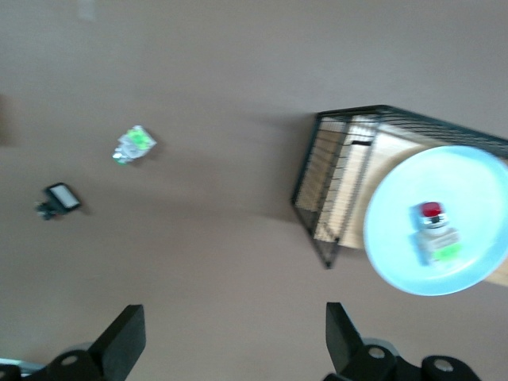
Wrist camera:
[request] Is there a plate in this image? (yes/no)
[reply] Yes
